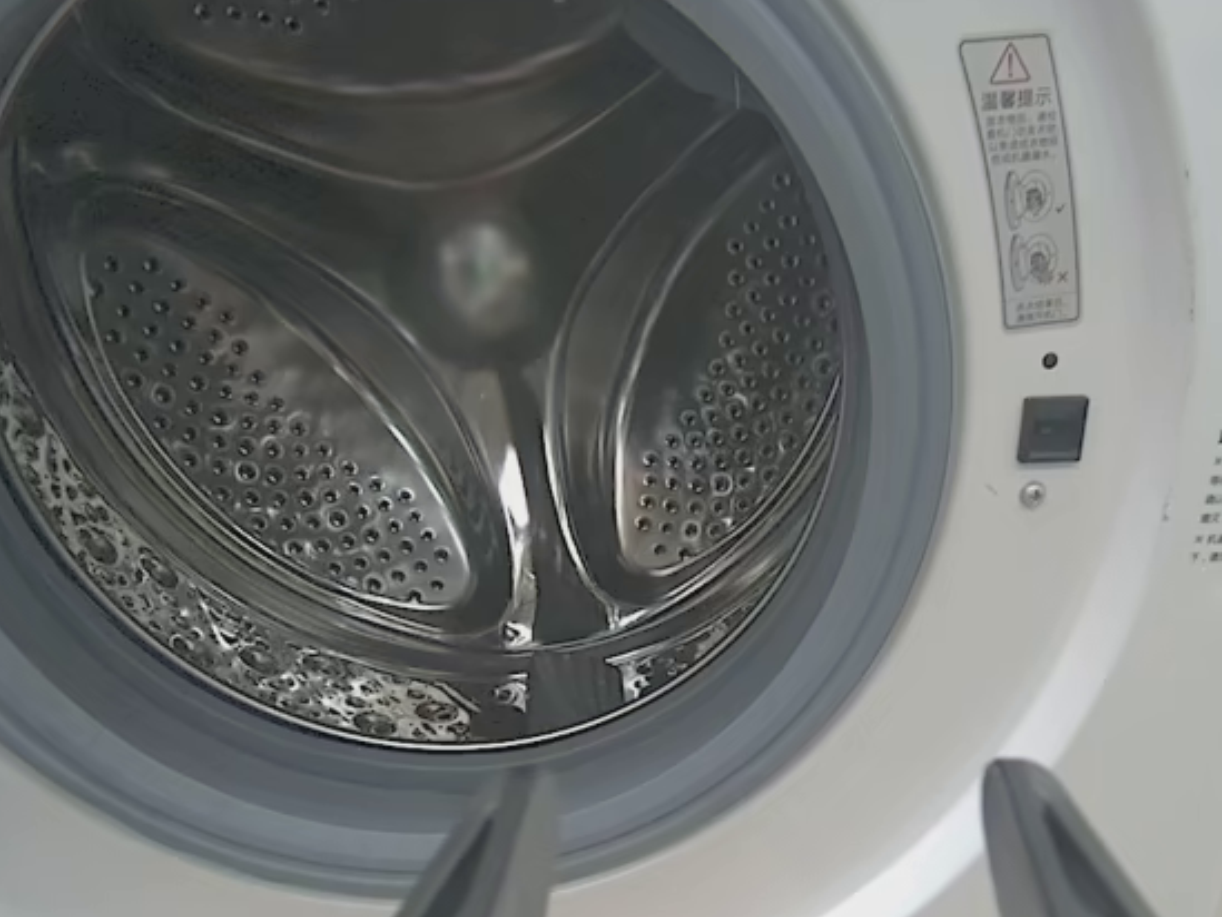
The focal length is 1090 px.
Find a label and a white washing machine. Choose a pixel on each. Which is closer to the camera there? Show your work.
Label: pixel (1009, 61), depth ≈ 28.2 cm
White washing machine: pixel (357, 317), depth ≈ 56.4 cm
Comparison: 28.2 < 56.4
Answer: label
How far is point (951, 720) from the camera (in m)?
0.375
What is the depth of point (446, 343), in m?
0.577
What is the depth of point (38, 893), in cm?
34.6
